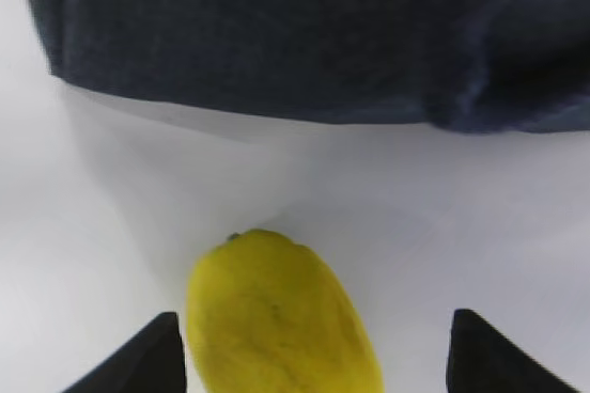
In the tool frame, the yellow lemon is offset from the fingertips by 7 mm left, 6 mm down and 2 mm forward.
